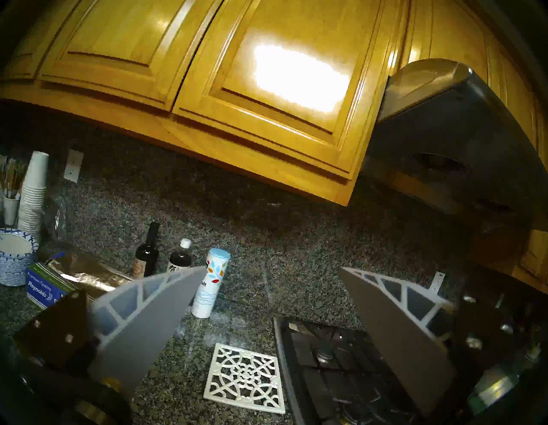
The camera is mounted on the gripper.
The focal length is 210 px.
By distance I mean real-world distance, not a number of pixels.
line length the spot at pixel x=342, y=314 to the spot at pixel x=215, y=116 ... 86.7 cm
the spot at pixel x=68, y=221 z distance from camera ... 65.0 cm
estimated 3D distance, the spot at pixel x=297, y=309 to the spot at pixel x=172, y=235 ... 55.6 cm
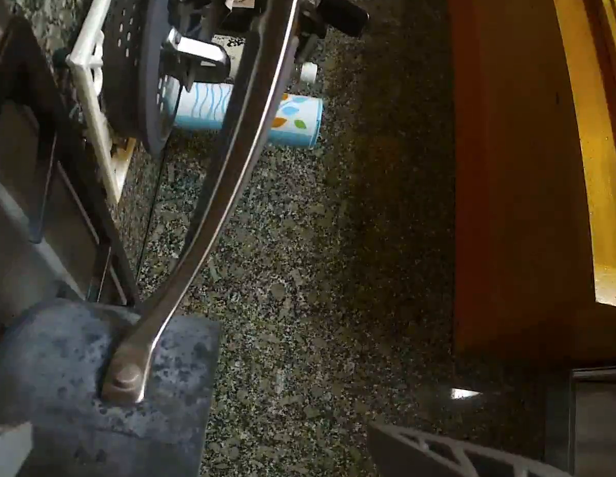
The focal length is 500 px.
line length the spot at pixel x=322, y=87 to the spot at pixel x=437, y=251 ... 32.6 cm
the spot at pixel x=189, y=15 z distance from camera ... 36.8 cm
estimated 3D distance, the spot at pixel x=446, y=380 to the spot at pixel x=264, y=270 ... 29.4 cm
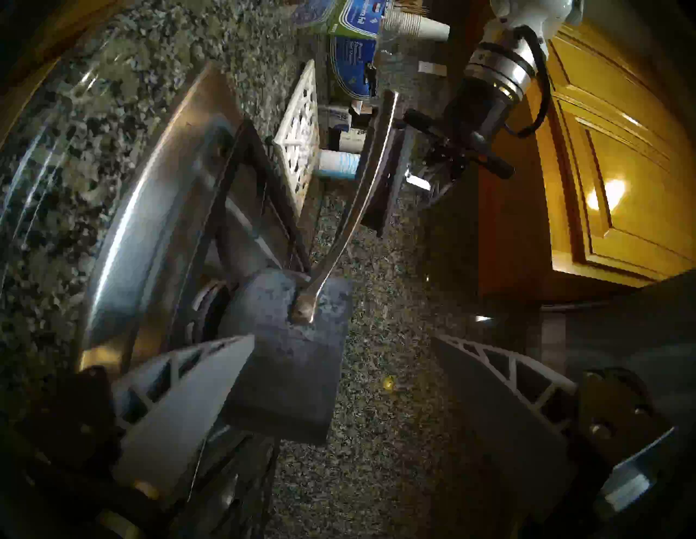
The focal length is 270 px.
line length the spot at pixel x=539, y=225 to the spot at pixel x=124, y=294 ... 59.9 cm
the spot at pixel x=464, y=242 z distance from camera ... 72.0 cm
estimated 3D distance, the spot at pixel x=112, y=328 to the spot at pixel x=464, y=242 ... 76.3 cm
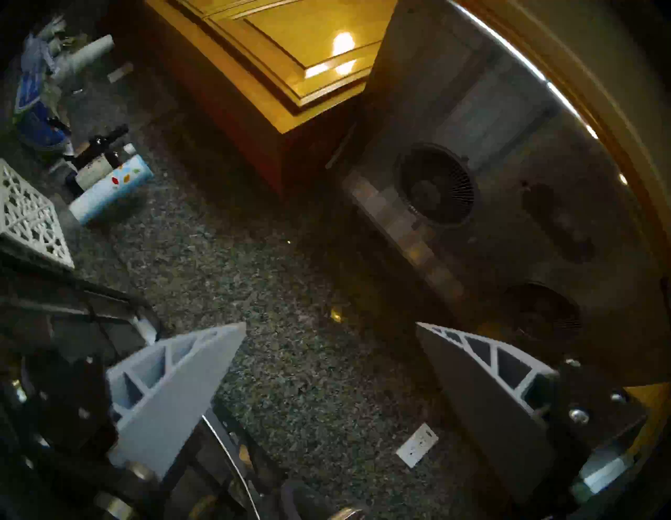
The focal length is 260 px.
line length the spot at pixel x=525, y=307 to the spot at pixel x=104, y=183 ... 103.0 cm
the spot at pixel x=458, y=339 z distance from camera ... 8.6 cm
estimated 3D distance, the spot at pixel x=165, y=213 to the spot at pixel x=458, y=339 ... 79.0 cm
